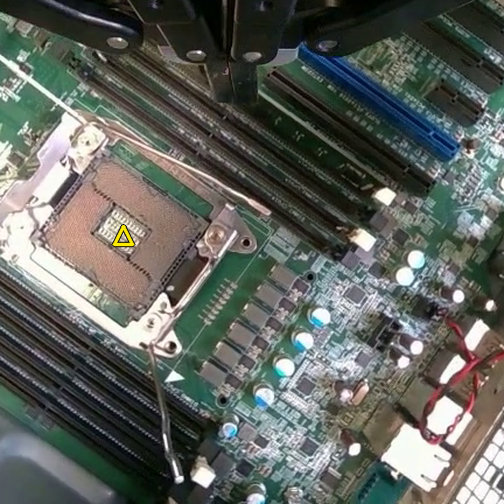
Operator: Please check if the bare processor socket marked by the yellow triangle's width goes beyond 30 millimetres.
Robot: yes
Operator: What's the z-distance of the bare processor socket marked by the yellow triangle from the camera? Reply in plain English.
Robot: Roughly 202 millimetres.
